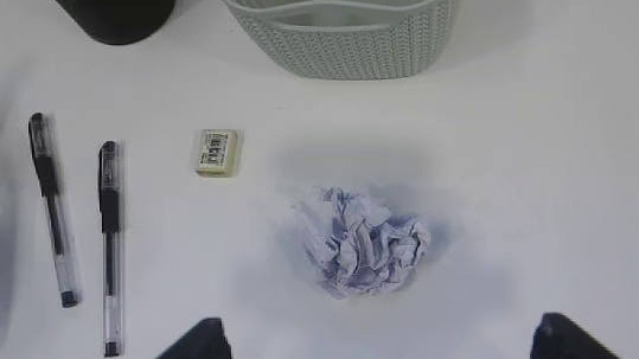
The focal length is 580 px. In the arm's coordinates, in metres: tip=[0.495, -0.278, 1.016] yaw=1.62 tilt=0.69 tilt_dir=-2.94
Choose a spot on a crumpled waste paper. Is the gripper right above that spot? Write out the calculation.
Crumpled waste paper: pixel (358, 242)
Spot straight below the gripper: (420, 349)
Offset right in the picture ≈ -0.031 m
Offset up in the picture ≈ 0.059 m
Picture right, in the arm's axes = (cos(yaw), sin(yaw)) = (cos(1.62), sin(1.62)) = (-0.049, 0.999)
Picture up, in the arm's axes = (-sin(yaw), cos(yaw)) = (-0.999, -0.049)
Move = offset right × picture right + offset up × picture up = -0.031 × (-0.049, 0.999) + 0.059 × (-0.999, -0.049) = (-0.057, -0.034) m
New position = tip + move = (0.495, -0.278) + (-0.057, -0.034) = (0.438, -0.312) m
Distance to move = √((-0.057)² + (-0.034)²) = 0.066 m
Lined up (within 0.02 m)? 0.066 ≥ 0.02, so no
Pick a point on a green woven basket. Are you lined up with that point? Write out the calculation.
Green woven basket: pixel (338, 20)
Spot straight below the gripper: (420, 349)
Offset right in the picture ≈ -0.038 m
Offset up in the picture ≈ 0.182 m
Picture right, in the arm's axes = (cos(yaw), sin(yaw)) = (cos(1.62), sin(1.62)) = (-0.049, 0.999)
Picture up, in the arm's axes = (-sin(yaw), cos(yaw)) = (-0.999, -0.049)
Move = offset right × picture right + offset up × picture up = -0.038 × (-0.049, 0.999) + 0.182 × (-0.999, -0.049) = (-0.180, -0.047) m
New position = tip + move = (0.495, -0.278) + (-0.180, -0.047) = (0.315, -0.325) m
Distance to move = √((-0.180)² + (-0.047)²) = 0.186 m
Lined up (within 0.02 m)? 0.186 ≥ 0.02, so no
